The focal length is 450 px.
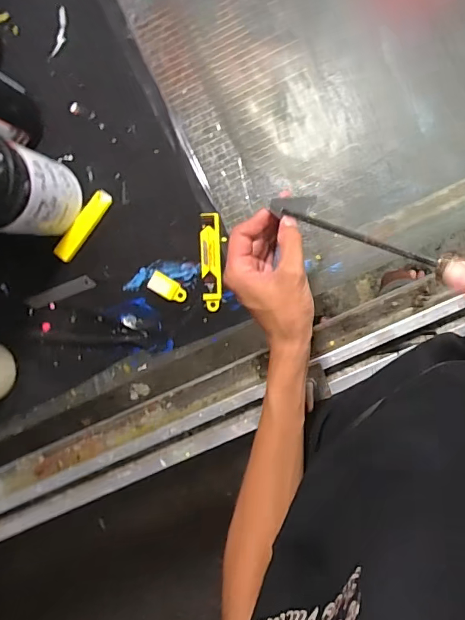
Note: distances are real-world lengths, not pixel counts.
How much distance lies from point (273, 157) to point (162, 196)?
161mm

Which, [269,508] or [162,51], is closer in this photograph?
[269,508]

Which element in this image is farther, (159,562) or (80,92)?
(159,562)

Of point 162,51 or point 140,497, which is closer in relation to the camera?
point 162,51

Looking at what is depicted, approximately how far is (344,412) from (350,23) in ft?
1.587

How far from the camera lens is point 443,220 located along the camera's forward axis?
556mm

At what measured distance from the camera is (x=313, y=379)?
22.22 inches

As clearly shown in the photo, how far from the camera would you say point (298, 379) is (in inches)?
16.68

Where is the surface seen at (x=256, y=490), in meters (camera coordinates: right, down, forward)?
(0.023, 0.162, 0.421)

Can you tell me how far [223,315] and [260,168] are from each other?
0.201 m

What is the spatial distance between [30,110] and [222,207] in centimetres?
31.6

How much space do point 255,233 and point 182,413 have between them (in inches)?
11.83

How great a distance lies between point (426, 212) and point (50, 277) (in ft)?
1.860

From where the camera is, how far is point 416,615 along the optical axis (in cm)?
23.7

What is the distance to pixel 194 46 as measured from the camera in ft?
1.974

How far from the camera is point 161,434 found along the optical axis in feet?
2.017

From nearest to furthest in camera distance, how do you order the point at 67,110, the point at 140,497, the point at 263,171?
the point at 263,171, the point at 67,110, the point at 140,497

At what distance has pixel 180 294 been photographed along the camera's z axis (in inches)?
24.33

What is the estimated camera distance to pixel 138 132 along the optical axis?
629 millimetres

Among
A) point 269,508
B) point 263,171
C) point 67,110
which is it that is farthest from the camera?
point 67,110

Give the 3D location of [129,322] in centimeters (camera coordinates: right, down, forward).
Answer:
(-13.9, 1.4, 63.5)

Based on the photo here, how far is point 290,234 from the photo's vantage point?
41.2cm

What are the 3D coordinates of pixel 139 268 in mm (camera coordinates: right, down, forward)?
(-124, -59, 625)
